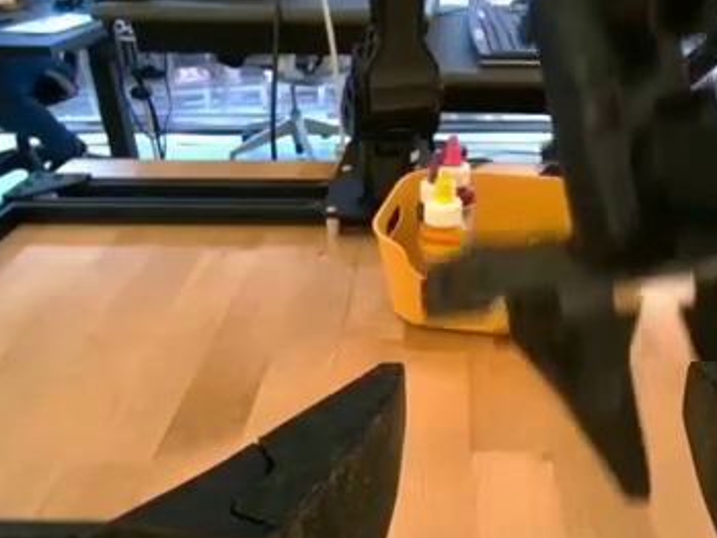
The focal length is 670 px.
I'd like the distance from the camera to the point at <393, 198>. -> 49.4 cm
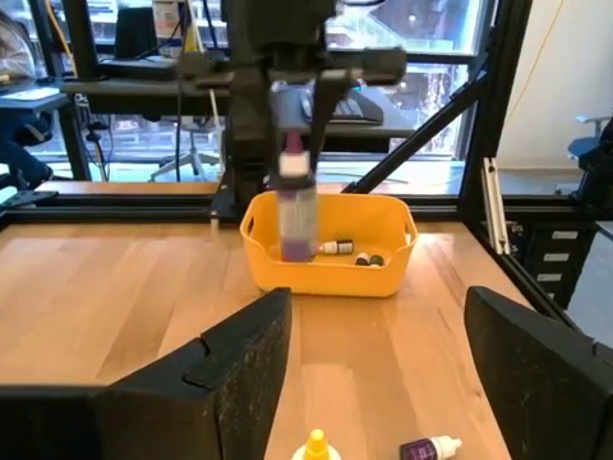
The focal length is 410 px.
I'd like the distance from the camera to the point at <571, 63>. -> 274.3 cm
